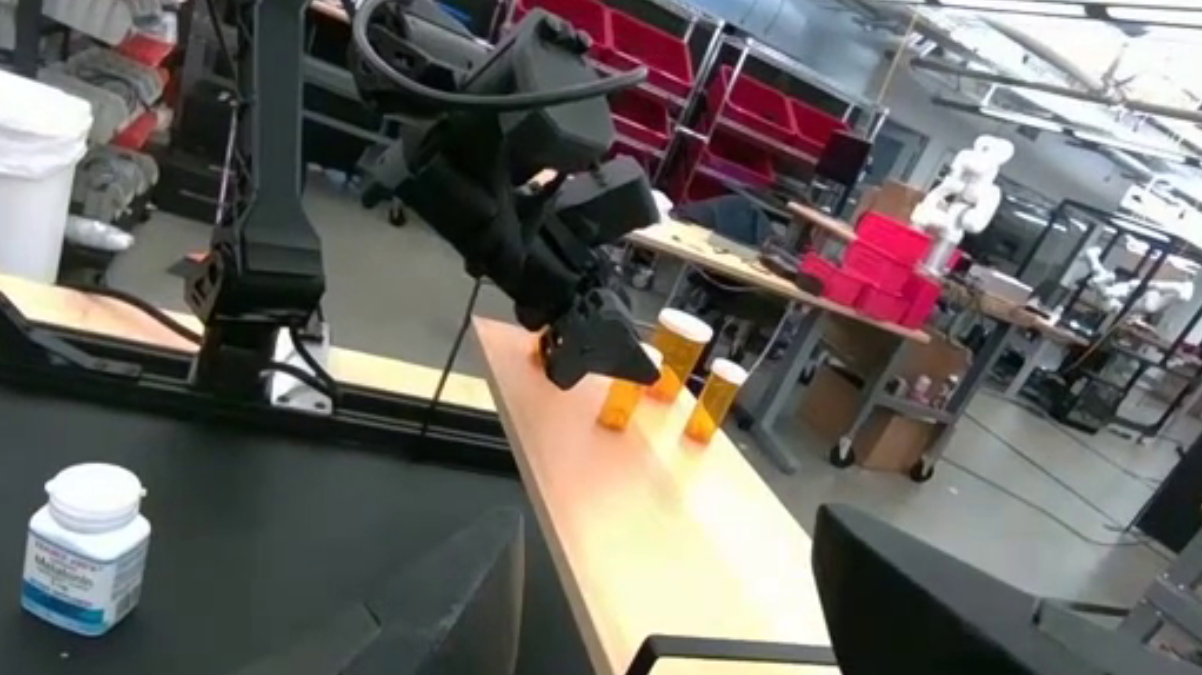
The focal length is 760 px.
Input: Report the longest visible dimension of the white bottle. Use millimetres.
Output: It measures roughly 90 millimeters.
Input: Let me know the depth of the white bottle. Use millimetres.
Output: Around 381 millimeters.
